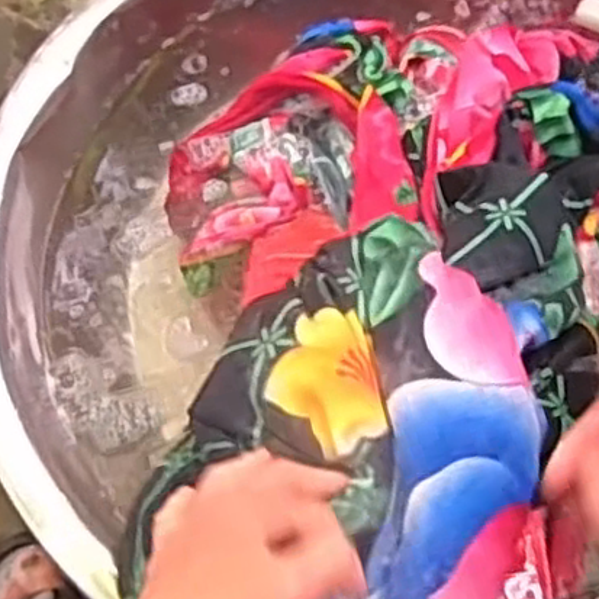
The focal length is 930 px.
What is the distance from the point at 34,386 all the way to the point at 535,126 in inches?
16.19

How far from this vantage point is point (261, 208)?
741 mm

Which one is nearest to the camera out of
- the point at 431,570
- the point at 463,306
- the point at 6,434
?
the point at 431,570

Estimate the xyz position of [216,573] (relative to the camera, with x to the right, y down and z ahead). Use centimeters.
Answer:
(-3.5, 11.5, 41.5)

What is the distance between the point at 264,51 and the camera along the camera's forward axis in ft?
2.613

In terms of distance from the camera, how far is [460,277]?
1.876ft

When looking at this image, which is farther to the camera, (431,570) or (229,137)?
(229,137)

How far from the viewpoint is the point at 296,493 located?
1.540ft

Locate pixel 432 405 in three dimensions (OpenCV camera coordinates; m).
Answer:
(0.071, 0.055, 0.502)

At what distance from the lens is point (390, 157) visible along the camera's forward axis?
0.726 metres

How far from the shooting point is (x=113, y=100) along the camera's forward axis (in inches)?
30.86

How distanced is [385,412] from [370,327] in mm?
56

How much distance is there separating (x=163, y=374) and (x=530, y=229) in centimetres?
29.0

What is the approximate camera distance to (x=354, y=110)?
75.1 centimetres

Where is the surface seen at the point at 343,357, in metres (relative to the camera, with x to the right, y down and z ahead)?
(0.024, 0.031, 0.525)

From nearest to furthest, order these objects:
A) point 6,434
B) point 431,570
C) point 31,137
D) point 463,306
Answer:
1. point 431,570
2. point 463,306
3. point 6,434
4. point 31,137

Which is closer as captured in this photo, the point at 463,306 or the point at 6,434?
the point at 463,306

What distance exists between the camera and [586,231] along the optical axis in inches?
27.96

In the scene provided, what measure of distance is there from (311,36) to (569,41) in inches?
8.75

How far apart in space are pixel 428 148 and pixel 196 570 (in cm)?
40.8

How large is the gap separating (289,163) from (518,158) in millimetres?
188

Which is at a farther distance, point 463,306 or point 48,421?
point 48,421

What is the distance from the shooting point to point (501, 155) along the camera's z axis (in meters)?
0.672
